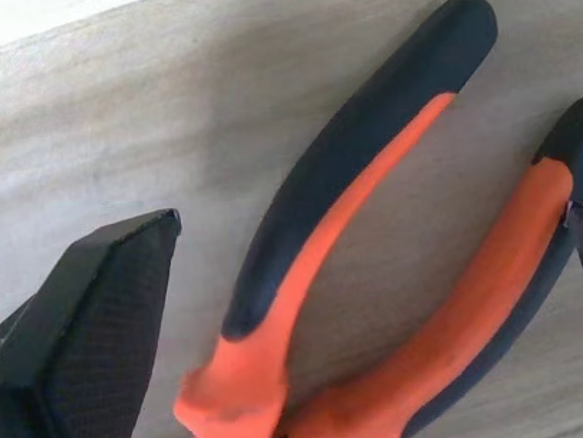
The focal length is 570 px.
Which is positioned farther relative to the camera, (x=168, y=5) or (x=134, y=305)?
(x=168, y=5)

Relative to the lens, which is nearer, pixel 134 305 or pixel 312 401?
pixel 134 305

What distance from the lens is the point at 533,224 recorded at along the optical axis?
11.0cm

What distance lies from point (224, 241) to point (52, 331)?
55 millimetres

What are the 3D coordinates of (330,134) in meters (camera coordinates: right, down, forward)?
(0.008, -0.016, 0.106)

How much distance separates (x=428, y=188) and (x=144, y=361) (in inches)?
2.59

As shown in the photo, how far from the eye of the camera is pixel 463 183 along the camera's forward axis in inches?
4.67

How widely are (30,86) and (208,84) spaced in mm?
35

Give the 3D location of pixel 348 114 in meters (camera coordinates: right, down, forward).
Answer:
(0.011, -0.020, 0.106)

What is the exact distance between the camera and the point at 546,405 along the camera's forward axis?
5.33 inches

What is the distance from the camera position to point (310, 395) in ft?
0.42

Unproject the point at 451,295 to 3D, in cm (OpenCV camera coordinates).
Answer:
(3.4, 1.6, 11.9)

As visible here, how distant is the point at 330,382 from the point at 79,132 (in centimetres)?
7.6

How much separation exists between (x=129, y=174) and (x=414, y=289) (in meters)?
0.07

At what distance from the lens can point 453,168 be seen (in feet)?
0.39

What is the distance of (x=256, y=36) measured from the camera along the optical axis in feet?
0.36

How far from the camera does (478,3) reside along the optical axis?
10.5 centimetres

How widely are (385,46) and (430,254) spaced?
0.148 ft

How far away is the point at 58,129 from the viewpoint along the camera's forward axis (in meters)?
0.11

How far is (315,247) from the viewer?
0.11m
